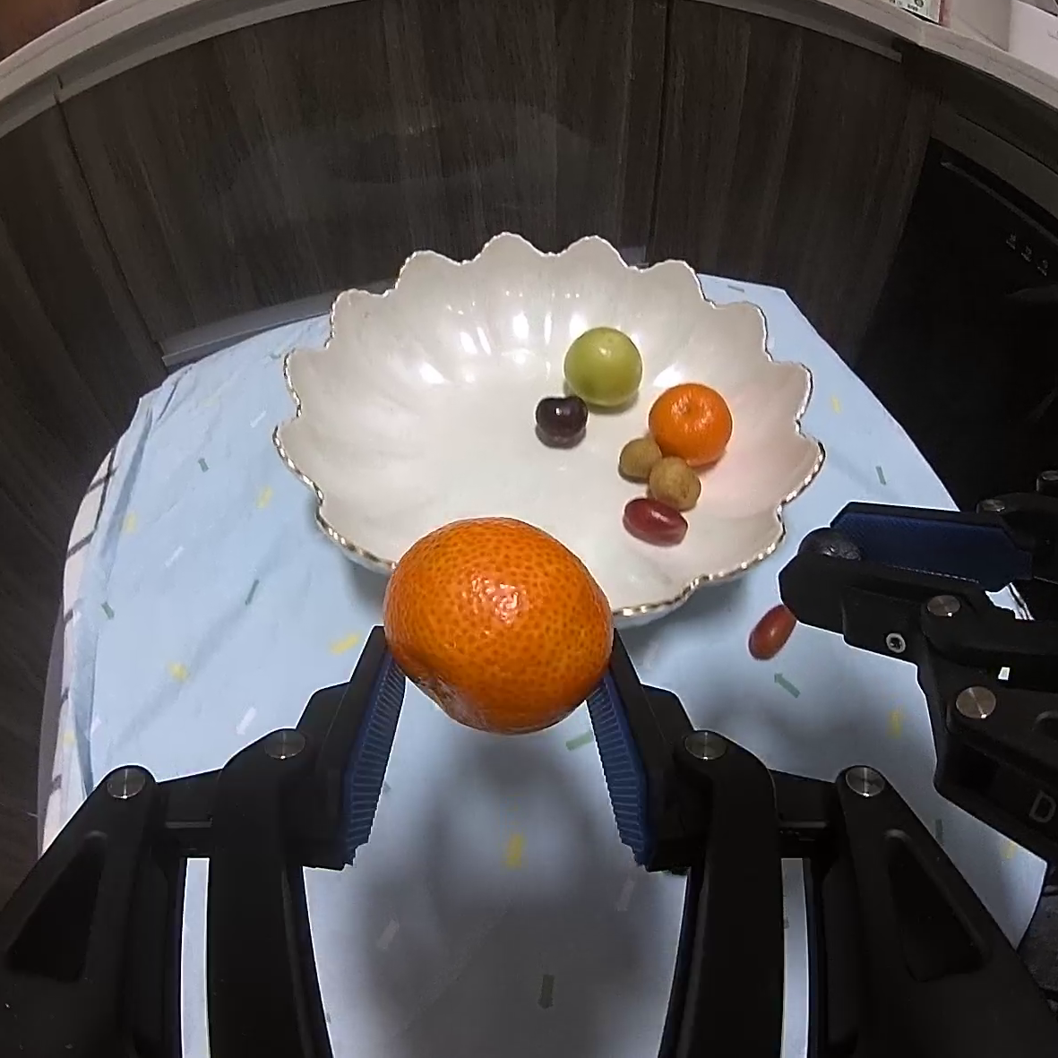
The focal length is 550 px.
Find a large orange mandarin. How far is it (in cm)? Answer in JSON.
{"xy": [498, 624], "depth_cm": 8.9}
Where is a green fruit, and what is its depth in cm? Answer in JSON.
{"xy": [601, 366], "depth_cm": 31.1}
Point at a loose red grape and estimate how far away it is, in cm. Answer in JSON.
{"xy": [771, 631], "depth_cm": 23.3}
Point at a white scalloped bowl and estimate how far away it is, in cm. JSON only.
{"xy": [411, 396], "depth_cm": 34.1}
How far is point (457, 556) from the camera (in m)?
0.097
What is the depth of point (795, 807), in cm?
6.5
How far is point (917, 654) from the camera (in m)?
0.078
